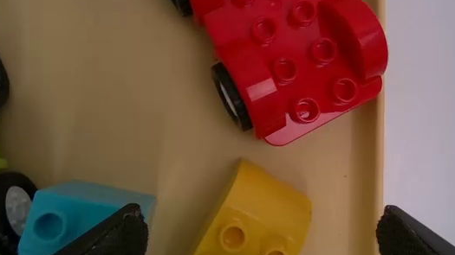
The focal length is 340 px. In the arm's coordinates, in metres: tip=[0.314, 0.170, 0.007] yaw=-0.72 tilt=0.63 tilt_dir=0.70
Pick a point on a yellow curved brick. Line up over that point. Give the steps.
Yellow curved brick: pixel (247, 238)
Spot straight below the gripper: (253, 212)
Error right in the picture ≈ -0.003 m
Error up in the picture ≈ -0.008 m
Picture right, in the arm's axes = (cos(yaw), sin(yaw)) = (cos(-0.72), sin(-0.72)) = (0.752, -0.659)
Picture up, in the arm's axes = (-sin(yaw), cos(yaw)) = (0.659, 0.752)
Move = error right · picture right + error up · picture up = -0.003 · (0.752, -0.659) + (-0.008) · (0.659, 0.752) = (-0.008, -0.004) m
Target = tip + move = (0.314, 0.170) + (-0.008, -0.004) = (0.306, 0.166) m
Length of the move = √((-0.008)² + (-0.004)²) = 0.009 m
Lined up to begin with (within 0.02 m)? 0.009 < 0.02, so yes
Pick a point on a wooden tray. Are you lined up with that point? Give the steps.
Wooden tray: pixel (373, 151)
Spot straight below the gripper: (253, 212)
Error right in the picture ≈ 0.051 m
Error up in the picture ≈ 0.021 m
Picture right, in the arm's axes = (cos(yaw), sin(yaw)) = (cos(-0.72), sin(-0.72)) = (0.752, -0.659)
Picture up, in the arm's axes = (-sin(yaw), cos(yaw)) = (0.659, 0.752)
Move = error right · picture right + error up · picture up = 0.051 · (0.752, -0.659) + 0.021 · (0.659, 0.752) = (0.052, -0.018) m
Target = tip + move = (0.314, 0.170) + (0.052, -0.018) = (0.366, 0.152) m
Length of the move = √(0.052² + (-0.018)²) = 0.055 m
Lined up (within 0.02 m)? 0.055 ≥ 0.02, so no
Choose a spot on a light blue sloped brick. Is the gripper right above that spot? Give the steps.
Light blue sloped brick: pixel (82, 219)
Spot straight below the gripper: (253, 212)
Error right in the picture ≈ -0.051 m
Error up in the picture ≈ 0.001 m
Picture right, in the arm's axes = (cos(yaw), sin(yaw)) = (cos(-0.72), sin(-0.72)) = (0.752, -0.659)
Picture up, in the arm's axes = (-sin(yaw), cos(yaw)) = (0.659, 0.752)
Move = error right · picture right + error up · picture up = -0.051 · (0.752, -0.659) + 0.001 · (0.659, 0.752) = (-0.038, 0.034) m
Target = tip + move = (0.314, 0.170) + (-0.038, 0.034) = (0.276, 0.204) m
Length of the move = √((-0.038)² + 0.034²) = 0.051 m
Lined up (within 0.02 m)? 0.051 ≥ 0.02, so no
